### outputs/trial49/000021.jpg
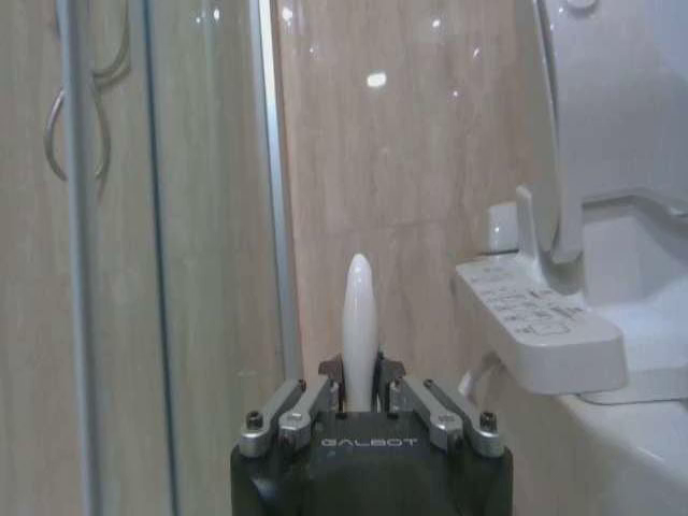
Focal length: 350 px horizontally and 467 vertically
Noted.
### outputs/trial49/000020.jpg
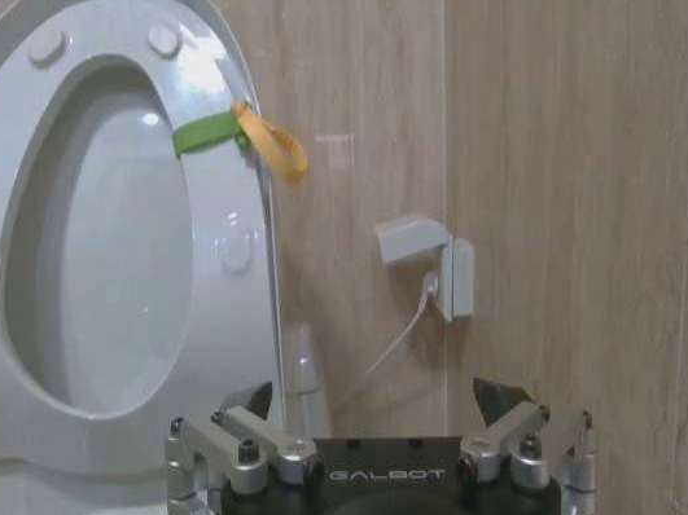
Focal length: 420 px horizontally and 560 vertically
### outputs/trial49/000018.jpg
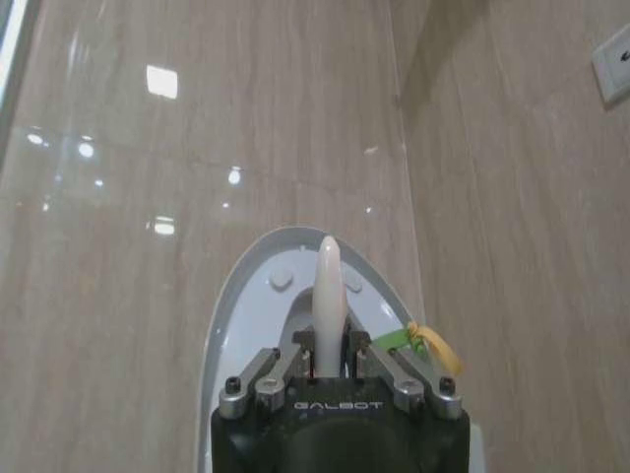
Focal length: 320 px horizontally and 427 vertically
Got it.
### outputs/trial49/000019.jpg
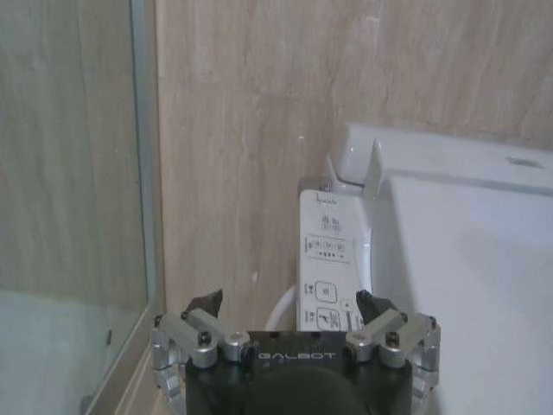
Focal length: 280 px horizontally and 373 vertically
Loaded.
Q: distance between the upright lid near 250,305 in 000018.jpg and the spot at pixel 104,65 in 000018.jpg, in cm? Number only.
70.1

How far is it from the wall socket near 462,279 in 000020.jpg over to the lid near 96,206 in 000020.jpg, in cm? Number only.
54.3

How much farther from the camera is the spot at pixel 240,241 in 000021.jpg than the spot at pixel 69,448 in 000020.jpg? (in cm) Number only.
23.6

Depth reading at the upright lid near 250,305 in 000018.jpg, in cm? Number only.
52.4

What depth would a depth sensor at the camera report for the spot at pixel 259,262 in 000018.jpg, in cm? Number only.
58.3

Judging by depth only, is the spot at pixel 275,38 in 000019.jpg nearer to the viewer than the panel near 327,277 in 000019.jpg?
No.

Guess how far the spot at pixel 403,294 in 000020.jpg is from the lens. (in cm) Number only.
84.3

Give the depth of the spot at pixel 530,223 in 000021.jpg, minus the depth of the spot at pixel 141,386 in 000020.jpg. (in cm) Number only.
-8.1

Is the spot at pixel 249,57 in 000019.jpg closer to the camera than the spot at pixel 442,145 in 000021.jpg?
Yes.

